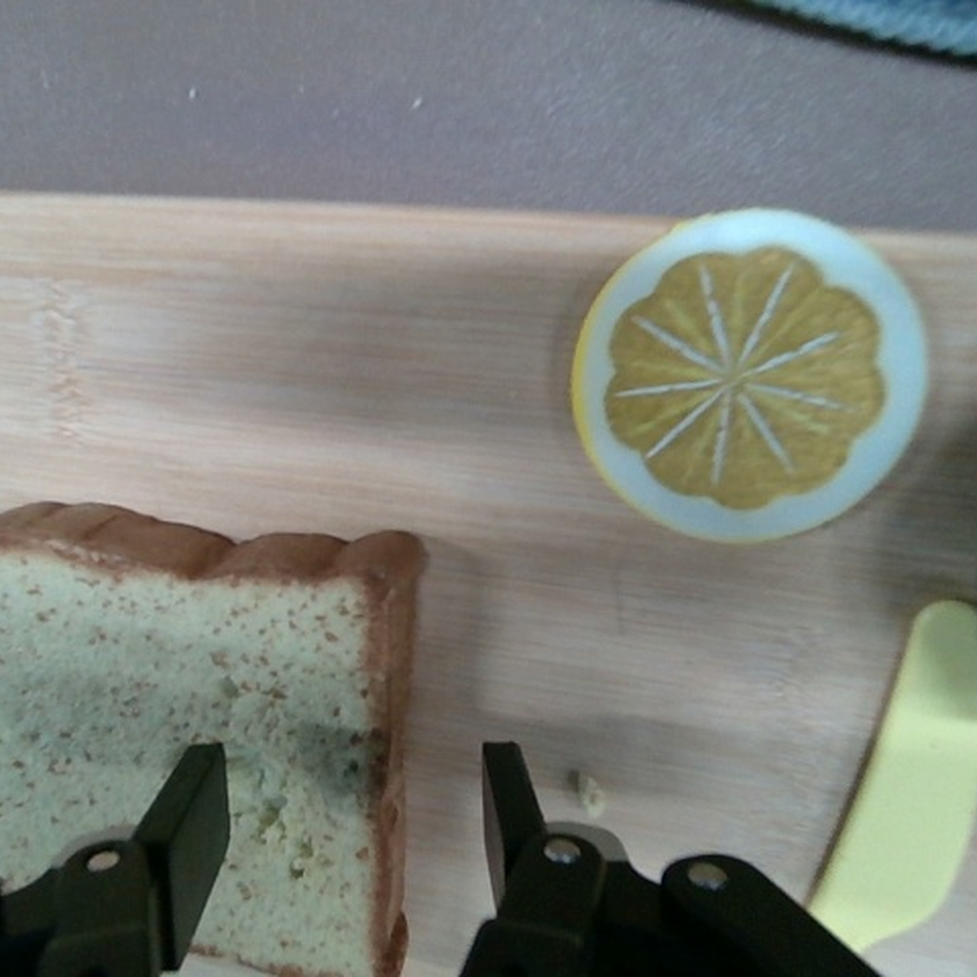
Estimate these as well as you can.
Is the lemon slice at <752, 357>'s width under 0.03 m?
no

What is the distance between the cutting board at <235, 367> and the lemon slice at <752, 357>, measured point to point (m)? Answer in a sentence.
It's about 0.099 m.

depth from camera for the lemon slice at <752, 357>
Give it in m. Tell me briefly.
Close to 0.136 m.

